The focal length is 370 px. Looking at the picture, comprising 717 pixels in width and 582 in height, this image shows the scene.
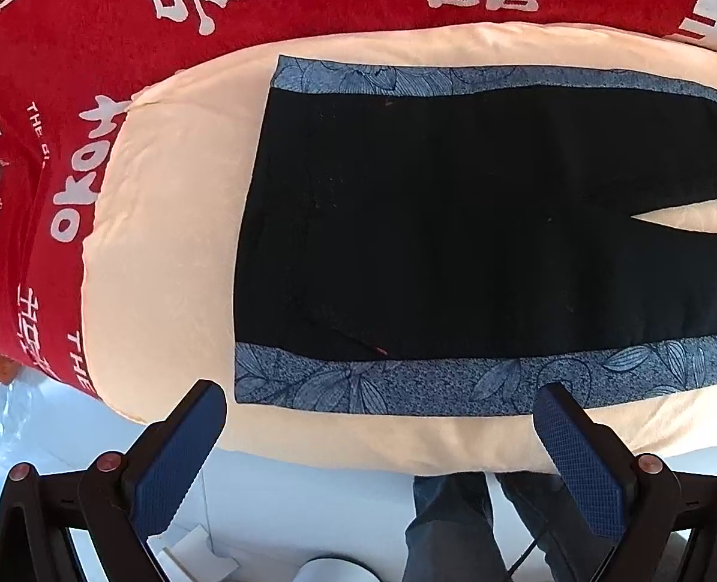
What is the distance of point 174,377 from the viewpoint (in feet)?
1.261

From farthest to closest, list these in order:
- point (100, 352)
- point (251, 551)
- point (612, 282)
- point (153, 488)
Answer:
point (251, 551)
point (100, 352)
point (612, 282)
point (153, 488)

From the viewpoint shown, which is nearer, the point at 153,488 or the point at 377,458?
the point at 153,488

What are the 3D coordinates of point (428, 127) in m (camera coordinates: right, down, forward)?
(0.072, -0.169, 0.353)

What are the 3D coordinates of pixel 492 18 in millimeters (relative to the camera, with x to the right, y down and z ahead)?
(167, -347, 355)

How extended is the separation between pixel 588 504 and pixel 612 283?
239 millimetres

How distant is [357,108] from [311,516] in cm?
87.2

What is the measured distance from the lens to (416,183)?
340mm

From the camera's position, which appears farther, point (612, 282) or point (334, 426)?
point (334, 426)

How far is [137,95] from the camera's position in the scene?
0.498 meters

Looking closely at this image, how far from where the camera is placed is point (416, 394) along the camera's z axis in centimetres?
30.3

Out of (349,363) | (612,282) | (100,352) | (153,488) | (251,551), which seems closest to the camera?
(153,488)

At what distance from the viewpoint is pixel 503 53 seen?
0.358 m

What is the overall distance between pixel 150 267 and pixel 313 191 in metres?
0.234

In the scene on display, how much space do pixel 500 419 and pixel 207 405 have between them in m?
0.279

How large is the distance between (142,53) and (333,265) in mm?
473

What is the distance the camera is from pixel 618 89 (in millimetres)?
295

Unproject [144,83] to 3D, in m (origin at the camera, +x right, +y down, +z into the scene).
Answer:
(-0.374, -0.348, 0.484)

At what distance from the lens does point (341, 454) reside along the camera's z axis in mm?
350

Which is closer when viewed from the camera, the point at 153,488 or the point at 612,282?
the point at 153,488

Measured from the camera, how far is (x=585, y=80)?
0.309 metres

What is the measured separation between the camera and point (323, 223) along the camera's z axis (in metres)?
0.339

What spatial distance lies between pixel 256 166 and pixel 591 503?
37.4 centimetres
